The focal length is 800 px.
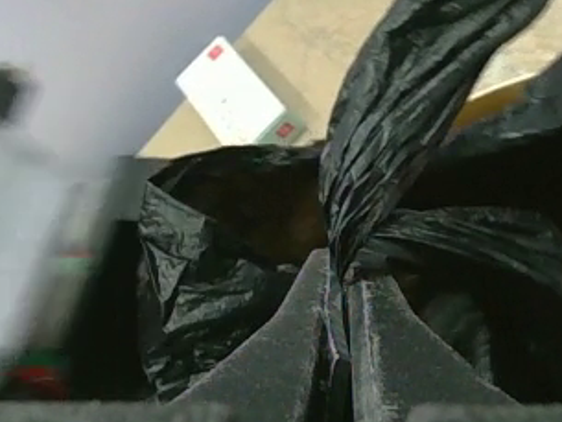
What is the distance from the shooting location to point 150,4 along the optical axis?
676 millimetres

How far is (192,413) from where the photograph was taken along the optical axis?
3.6 cm

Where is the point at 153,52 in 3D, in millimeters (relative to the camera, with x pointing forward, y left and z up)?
(710, 110, 139)

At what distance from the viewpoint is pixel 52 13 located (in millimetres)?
638

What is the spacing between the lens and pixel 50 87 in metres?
0.680

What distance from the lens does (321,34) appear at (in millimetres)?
652

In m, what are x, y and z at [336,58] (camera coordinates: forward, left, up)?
(0.635, -0.045, 0.122)

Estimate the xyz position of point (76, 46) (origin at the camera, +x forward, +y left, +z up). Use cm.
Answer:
(66.9, 16.6, 13.5)

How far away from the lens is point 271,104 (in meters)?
0.612

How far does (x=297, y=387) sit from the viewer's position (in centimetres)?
8.3

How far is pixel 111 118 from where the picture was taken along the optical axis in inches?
28.80

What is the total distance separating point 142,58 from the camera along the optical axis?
2.323 feet
